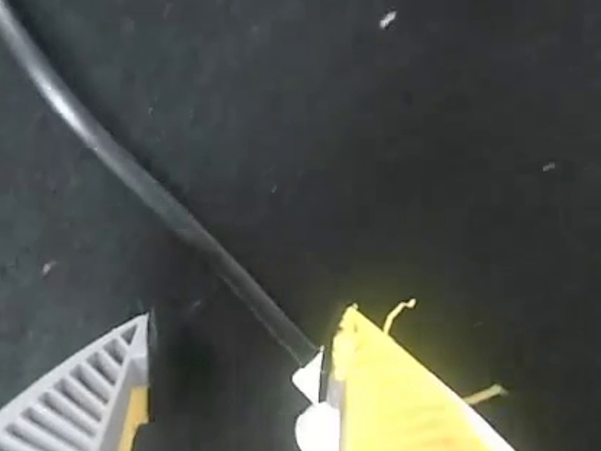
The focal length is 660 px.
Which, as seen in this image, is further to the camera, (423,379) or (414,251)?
(414,251)

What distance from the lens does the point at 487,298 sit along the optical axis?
0.466 feet

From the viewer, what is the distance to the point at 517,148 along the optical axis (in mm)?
143

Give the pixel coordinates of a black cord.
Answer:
[97,144]

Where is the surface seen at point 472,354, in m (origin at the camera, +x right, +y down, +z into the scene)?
(0.035, 0.027, 0.142)

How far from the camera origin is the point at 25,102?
0.121 m

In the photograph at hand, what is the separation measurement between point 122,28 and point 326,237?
0.187 ft

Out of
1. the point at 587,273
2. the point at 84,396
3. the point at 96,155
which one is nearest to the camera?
the point at 84,396

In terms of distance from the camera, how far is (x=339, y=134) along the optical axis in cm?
13.4

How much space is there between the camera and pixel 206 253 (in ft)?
0.424

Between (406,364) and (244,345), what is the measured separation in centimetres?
3.4

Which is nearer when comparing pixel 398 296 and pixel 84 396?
pixel 84 396

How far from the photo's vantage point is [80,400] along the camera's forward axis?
3.87 inches

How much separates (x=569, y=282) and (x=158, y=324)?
8.6 centimetres

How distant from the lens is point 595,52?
14.6 cm

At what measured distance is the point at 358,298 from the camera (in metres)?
0.136

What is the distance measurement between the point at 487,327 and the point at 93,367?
0.266 ft

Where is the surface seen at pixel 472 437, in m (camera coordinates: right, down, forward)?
(0.024, 0.030, 0.097)
